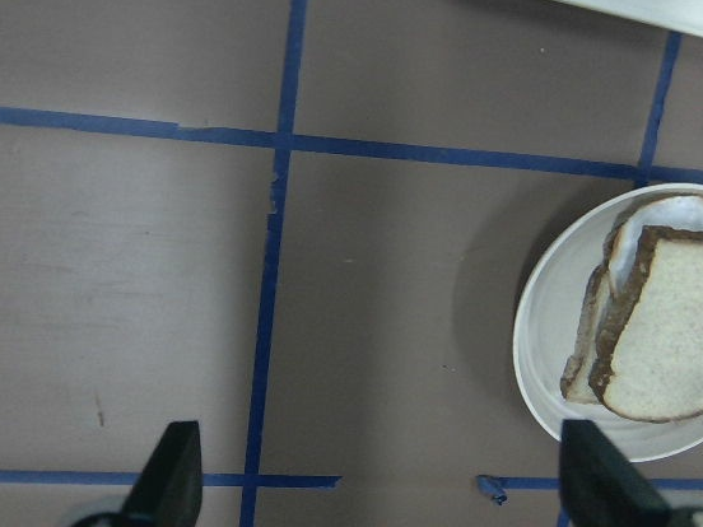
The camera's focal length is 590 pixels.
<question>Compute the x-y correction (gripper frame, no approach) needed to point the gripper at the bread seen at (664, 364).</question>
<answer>20.4 cm right, 5.9 cm down</answer>
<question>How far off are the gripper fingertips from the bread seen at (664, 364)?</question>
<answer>30.5 cm</answer>
